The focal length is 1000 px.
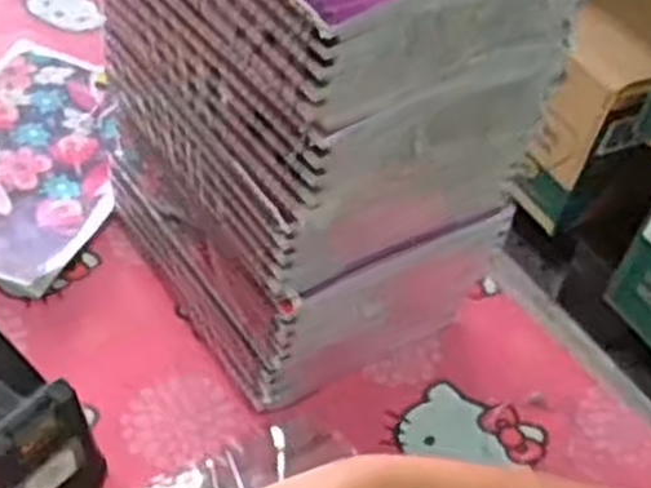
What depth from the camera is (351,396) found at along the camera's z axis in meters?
0.615

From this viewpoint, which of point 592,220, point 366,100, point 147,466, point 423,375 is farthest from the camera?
point 592,220

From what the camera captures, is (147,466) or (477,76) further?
(147,466)

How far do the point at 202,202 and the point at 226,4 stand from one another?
13.0 centimetres

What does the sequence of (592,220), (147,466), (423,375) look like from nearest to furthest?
(147,466)
(423,375)
(592,220)

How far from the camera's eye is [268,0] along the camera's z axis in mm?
421

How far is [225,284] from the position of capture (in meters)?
0.562

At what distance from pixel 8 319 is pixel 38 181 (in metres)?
0.124

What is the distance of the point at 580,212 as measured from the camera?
169.0 centimetres

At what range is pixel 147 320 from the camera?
25.05 inches

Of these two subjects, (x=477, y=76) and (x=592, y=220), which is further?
(x=592, y=220)

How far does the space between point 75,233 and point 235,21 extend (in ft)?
0.879

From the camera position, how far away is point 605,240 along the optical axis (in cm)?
166.4

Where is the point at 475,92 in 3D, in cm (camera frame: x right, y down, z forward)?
(7.0, -7.1, 48.7)

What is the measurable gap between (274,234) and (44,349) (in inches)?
8.10

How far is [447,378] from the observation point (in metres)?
0.636

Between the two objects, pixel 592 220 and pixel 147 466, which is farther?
pixel 592 220

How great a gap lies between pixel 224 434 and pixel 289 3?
27.7 centimetres

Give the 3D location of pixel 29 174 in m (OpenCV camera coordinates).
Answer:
(-0.213, -0.050, 0.703)

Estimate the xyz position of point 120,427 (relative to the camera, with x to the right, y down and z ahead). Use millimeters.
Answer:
(-121, 109, 580)

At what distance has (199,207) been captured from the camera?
553 mm

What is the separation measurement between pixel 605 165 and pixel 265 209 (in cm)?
119.0

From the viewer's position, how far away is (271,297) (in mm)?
518
